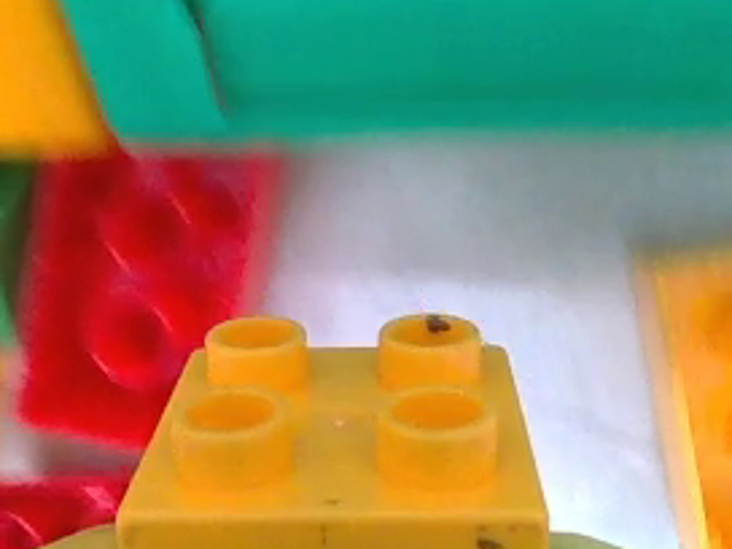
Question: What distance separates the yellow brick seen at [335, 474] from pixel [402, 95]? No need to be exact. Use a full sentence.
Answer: The straight-line distance between the yellow brick seen at [335, 474] and pixel [402, 95] is 6cm.

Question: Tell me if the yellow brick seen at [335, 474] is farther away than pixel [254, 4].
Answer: nope

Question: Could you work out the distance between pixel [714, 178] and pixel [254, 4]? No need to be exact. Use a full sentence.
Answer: Measured in 3D, the distance from pixel [714, 178] to pixel [254, 4] is 8cm.

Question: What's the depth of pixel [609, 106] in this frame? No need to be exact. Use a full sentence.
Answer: The range from the camera to pixel [609, 106] is 13cm.

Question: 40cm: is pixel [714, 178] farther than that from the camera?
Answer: nope

